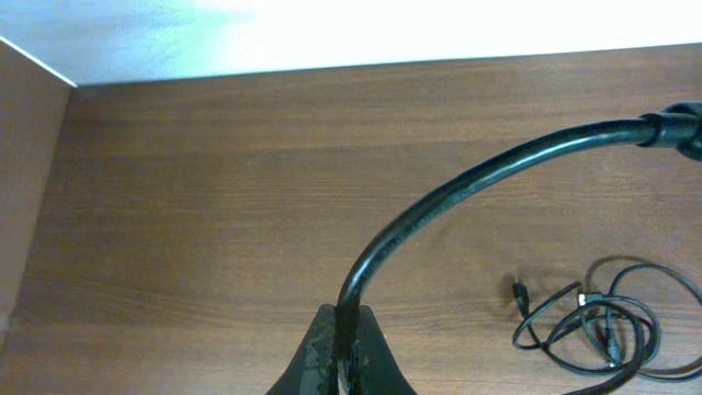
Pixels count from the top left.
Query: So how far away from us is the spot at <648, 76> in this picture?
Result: The depth is 541 millimetres.
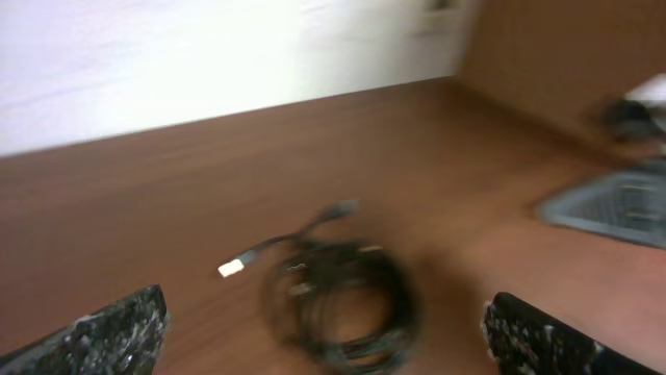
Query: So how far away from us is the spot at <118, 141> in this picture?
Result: The depth is 552 millimetres.
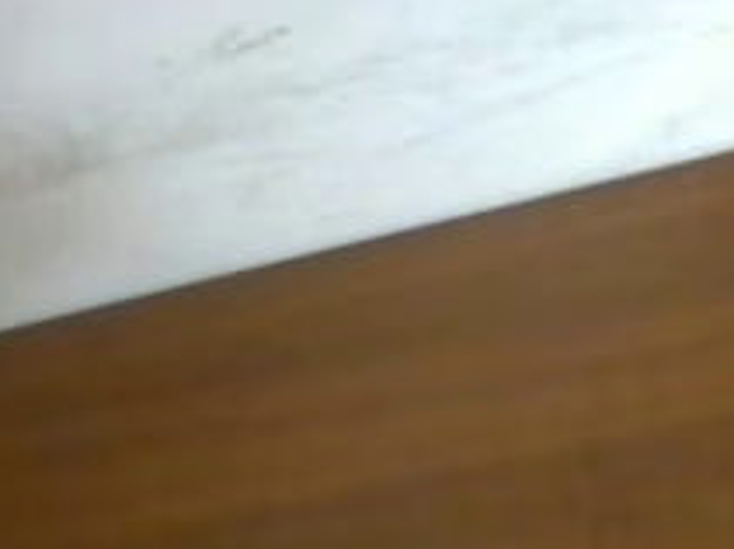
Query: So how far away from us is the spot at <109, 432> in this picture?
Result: The depth is 662 millimetres.
